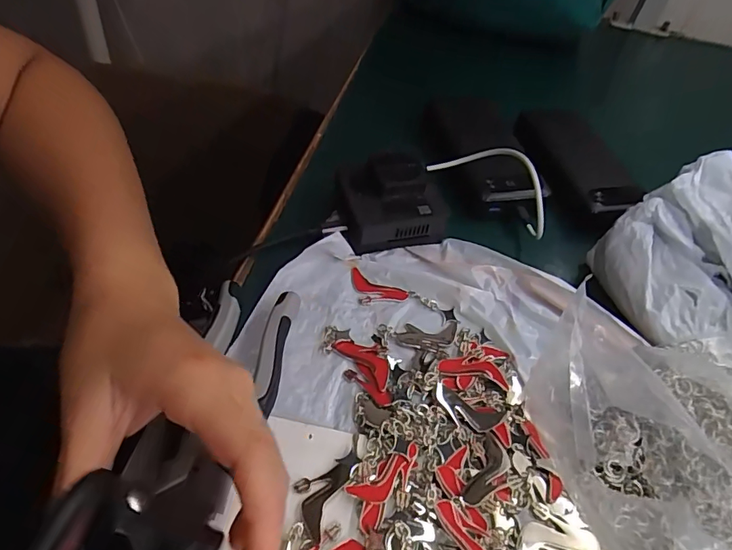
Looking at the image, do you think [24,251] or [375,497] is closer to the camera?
[375,497]

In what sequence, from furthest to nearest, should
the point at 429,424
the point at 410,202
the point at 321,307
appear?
the point at 410,202 → the point at 321,307 → the point at 429,424

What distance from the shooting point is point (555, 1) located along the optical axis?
2.025 ft

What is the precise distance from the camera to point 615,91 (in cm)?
82.4

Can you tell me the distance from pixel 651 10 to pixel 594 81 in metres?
0.120

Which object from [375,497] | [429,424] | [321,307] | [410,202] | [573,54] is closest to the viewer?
[375,497]

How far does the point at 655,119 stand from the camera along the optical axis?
85.8 centimetres

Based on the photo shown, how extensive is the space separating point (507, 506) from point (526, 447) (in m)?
0.038

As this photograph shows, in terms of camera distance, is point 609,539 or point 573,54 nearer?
point 609,539

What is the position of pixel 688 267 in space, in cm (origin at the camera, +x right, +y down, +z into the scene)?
(22.9, -0.5, 33.6)

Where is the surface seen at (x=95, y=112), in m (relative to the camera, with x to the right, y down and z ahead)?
(-0.175, -0.105, 0.319)

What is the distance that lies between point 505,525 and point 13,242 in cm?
36.8

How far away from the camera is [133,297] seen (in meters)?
0.220

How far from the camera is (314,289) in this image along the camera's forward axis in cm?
34.6

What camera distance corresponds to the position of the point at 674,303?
12.72 inches

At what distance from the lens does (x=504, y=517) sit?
25.4 cm

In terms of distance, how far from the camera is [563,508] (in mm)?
257

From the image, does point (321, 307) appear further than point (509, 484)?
Yes

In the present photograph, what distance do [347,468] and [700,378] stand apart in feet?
0.713

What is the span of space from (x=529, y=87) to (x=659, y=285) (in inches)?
22.48

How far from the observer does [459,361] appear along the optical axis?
31.2cm

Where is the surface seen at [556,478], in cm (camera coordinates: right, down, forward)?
(11.0, 11.6, 26.9)

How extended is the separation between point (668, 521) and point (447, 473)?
12.1 cm
